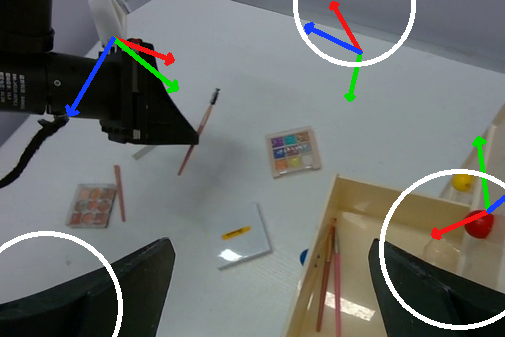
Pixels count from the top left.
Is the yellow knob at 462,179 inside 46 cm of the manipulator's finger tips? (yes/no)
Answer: yes
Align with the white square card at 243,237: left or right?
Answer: left
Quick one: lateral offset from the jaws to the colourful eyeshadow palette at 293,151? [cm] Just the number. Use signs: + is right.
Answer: +3.4
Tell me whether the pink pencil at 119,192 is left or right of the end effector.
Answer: left
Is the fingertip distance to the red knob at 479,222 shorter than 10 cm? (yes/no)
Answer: no
